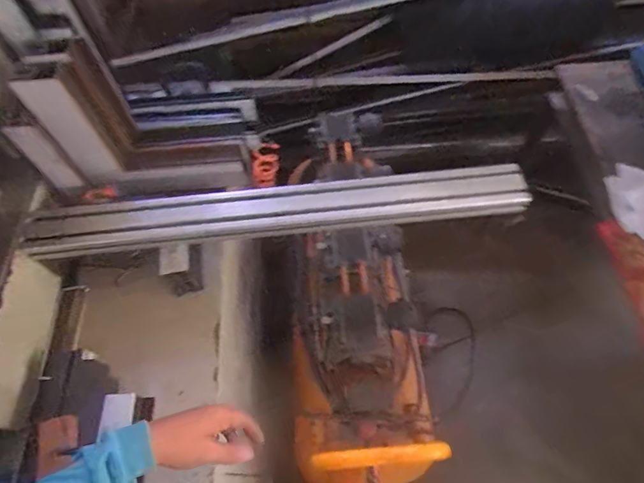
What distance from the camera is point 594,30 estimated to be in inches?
50.52

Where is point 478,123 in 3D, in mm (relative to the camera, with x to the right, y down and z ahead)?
(533, -403, 1478)

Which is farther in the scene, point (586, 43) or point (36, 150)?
point (586, 43)

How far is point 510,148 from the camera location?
1.519 metres

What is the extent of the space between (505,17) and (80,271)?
133.8 cm

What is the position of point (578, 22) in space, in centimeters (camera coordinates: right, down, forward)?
(75.5, -64.6, 128.1)

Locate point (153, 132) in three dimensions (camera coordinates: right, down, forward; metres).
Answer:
(-0.332, -0.215, 0.858)

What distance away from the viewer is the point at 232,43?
1290 millimetres

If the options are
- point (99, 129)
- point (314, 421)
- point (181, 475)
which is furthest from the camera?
point (314, 421)

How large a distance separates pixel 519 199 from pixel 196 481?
695 millimetres

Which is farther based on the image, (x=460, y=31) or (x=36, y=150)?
(x=460, y=31)

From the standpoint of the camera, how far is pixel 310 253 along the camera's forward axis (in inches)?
38.68

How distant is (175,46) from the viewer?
1238 mm

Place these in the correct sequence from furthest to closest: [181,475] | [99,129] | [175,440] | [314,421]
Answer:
[314,421], [99,129], [181,475], [175,440]

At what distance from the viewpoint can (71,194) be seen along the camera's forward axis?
797 mm

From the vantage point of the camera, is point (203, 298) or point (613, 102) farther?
point (613, 102)

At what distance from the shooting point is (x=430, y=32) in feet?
4.309

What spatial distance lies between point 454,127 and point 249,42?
2.401ft

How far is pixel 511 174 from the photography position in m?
0.732

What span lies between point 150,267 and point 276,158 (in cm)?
47.3

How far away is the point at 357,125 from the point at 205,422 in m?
0.842

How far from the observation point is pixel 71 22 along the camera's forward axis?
0.739 meters

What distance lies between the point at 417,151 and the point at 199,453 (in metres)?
1.247
